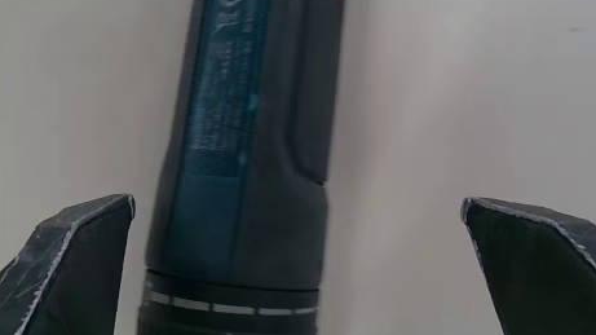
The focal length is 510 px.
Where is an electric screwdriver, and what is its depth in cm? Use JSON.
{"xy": [239, 215], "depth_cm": 9.3}
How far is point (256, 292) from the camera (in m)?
0.093
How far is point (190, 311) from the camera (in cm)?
8.8
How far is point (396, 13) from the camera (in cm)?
12.3
